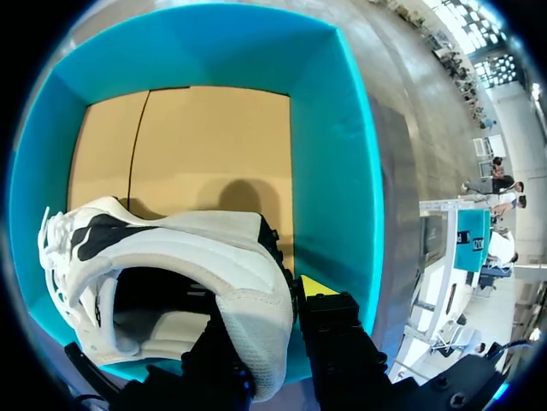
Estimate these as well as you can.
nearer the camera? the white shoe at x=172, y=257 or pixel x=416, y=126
The nearer one is the white shoe at x=172, y=257.
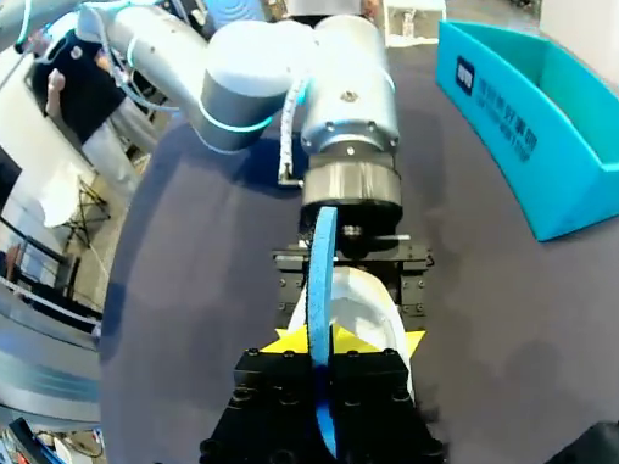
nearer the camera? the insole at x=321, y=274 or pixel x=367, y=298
The nearer one is the insole at x=321, y=274.
